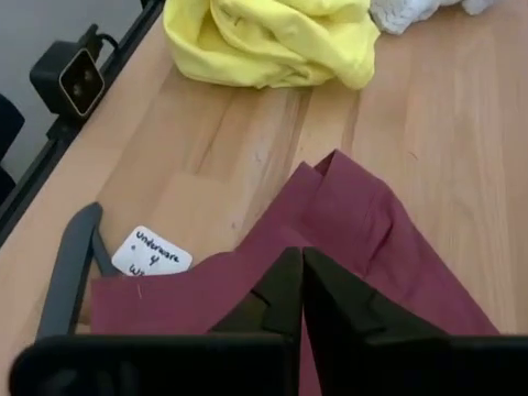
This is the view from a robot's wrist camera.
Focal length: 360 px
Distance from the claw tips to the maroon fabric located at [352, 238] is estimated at 6in.
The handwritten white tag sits 10in from the camera.
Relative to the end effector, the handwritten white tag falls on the left.
